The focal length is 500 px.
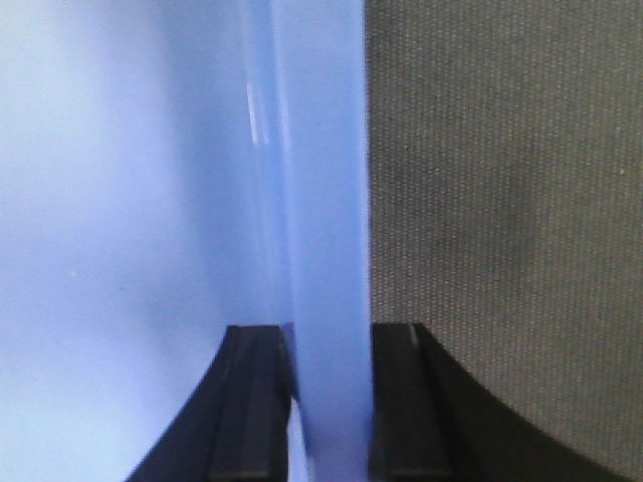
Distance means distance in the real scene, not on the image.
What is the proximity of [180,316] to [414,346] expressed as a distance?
0.08 meters

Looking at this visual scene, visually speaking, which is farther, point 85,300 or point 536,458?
point 85,300

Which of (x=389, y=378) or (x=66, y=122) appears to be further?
(x=66, y=122)

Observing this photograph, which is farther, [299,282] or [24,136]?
[24,136]

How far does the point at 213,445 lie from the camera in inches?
2.85

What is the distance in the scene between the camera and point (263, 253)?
0.13 meters

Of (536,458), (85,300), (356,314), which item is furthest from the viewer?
(85,300)

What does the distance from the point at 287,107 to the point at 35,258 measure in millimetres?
100

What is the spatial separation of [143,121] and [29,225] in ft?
0.15

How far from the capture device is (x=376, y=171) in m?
0.14

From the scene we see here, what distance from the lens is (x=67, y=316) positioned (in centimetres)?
15.0

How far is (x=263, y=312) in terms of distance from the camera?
0.14 meters

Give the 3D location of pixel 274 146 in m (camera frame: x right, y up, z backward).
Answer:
(-0.011, 0.019, -0.121)

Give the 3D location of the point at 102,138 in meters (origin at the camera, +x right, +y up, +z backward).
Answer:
(-0.053, 0.021, -0.121)

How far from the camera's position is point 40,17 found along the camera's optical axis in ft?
0.37

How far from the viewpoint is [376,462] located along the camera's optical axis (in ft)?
0.26

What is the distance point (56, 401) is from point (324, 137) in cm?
13.4

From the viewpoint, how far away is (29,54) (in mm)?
114

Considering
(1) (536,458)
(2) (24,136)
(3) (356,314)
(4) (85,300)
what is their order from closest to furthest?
(1) (536,458)
(3) (356,314)
(2) (24,136)
(4) (85,300)

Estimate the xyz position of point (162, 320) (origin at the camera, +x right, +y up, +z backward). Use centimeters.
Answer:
(-4.7, -2.9, -14.8)

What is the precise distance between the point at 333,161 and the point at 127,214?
0.270 ft

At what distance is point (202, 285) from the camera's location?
0.463 feet

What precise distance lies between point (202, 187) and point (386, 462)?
0.09 m
